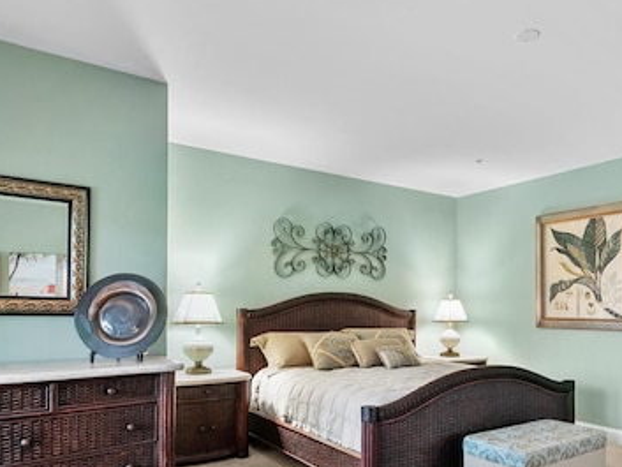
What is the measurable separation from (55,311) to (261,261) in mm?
2230

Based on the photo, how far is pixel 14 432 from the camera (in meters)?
2.48

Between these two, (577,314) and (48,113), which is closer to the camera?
(48,113)

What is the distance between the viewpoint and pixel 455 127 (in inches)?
159

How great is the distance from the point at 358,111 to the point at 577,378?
3.29m

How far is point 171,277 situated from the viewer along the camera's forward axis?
4.71m

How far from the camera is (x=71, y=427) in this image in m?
2.59

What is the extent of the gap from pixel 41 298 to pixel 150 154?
1.04m

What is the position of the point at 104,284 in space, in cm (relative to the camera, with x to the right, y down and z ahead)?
(-107, 30, 296)

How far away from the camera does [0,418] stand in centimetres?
247

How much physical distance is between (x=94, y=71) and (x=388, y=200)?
3366 millimetres

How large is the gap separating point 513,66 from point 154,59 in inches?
79.9

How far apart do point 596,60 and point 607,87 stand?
1.33ft

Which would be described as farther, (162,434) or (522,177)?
(522,177)

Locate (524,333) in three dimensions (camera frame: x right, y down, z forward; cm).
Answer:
(232, 109, 524)

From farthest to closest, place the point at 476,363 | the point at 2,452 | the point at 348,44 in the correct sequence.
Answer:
the point at 476,363
the point at 348,44
the point at 2,452

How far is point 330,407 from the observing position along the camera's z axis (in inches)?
135

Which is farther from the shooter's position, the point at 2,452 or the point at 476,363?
the point at 476,363

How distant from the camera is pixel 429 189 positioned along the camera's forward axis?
6048 mm

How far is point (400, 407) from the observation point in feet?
9.85

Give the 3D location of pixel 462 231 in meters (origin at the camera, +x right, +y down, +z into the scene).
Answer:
(1.89, -0.01, 6.21)

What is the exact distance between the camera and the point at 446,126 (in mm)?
4013

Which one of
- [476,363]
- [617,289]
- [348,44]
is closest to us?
[348,44]
